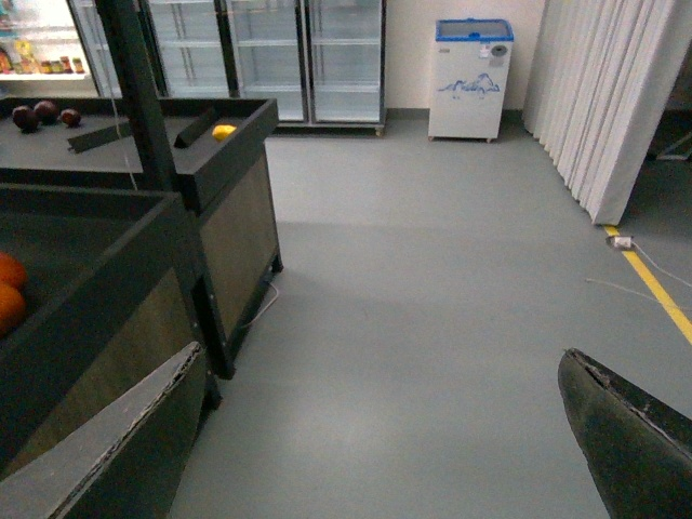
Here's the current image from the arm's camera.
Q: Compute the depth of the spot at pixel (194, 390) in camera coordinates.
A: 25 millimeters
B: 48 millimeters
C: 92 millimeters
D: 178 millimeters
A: C
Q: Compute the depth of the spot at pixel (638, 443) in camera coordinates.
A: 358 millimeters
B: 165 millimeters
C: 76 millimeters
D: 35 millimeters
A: C
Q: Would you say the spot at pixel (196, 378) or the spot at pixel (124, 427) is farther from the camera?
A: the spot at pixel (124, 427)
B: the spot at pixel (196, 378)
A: B
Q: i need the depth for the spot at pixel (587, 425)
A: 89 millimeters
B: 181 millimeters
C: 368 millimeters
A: A
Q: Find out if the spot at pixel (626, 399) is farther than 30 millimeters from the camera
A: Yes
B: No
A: A
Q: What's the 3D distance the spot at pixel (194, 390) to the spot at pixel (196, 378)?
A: 3 millimeters
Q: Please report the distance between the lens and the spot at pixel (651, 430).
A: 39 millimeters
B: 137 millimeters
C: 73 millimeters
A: C
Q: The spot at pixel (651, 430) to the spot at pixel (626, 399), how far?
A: 7 millimeters
